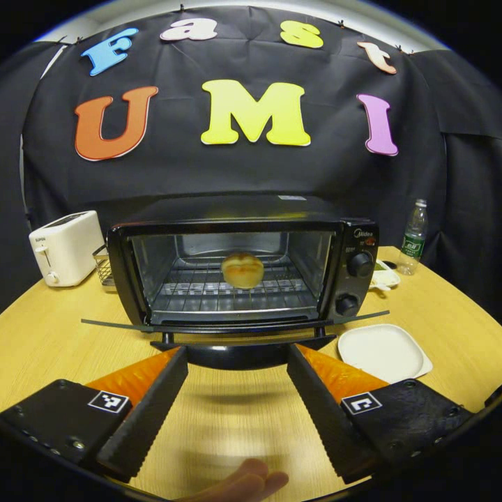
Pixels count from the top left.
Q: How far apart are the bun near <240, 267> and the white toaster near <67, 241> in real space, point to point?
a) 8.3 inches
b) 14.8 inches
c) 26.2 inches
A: b) 14.8 inches
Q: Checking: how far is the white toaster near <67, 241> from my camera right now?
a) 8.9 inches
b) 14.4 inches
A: b) 14.4 inches
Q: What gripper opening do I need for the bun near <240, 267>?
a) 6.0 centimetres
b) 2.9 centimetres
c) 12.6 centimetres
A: a) 6.0 centimetres
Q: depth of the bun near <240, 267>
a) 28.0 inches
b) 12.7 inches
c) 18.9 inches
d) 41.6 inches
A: b) 12.7 inches
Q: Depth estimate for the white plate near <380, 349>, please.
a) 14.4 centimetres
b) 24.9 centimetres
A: b) 24.9 centimetres
